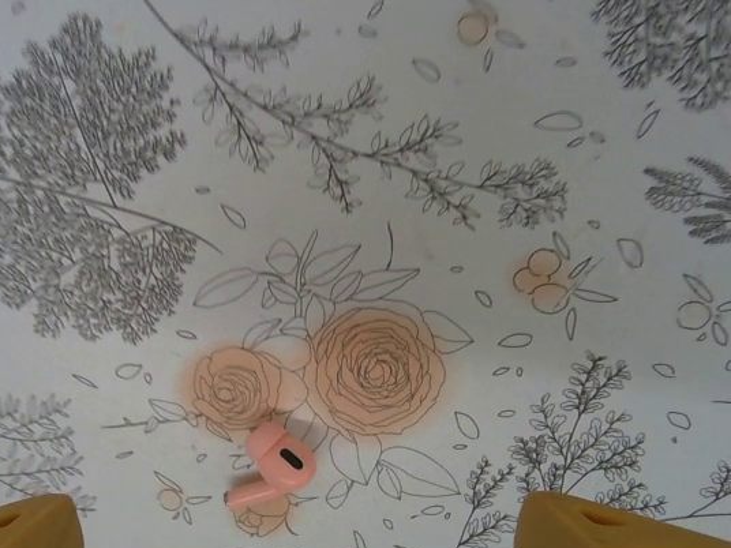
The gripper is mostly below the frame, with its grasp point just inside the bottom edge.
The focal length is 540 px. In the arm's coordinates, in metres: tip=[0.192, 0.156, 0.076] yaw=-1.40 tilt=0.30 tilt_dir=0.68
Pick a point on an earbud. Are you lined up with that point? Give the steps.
Earbud: at (287, 462)
Where the gripper would land: (332, 398)
Gap right in the picture ≈ -0.012 m
Gap up in the picture ≈ -0.014 m
Picture right, in the arm's axes = (cos(yaw), sin(yaw)) = (cos(-1.40), sin(-1.40)) = (0.170, -0.985)
Picture up, in the arm's axes = (-sin(yaw), cos(yaw)) = (0.985, 0.170)
Move = gap right × picture right + gap up × picture up = -0.012 × (0.170, -0.985) + (-0.014) × (0.985, 0.170) = (-0.016, 0.009) m
Goal = tip + move = (0.192, 0.156) + (-0.016, 0.009) = (0.176, 0.165) m
Length of the move = √((-0.016)² + 0.009²) = 0.018 m
Lined up (within 0.02 m)? 0.018 < 0.02, so yes
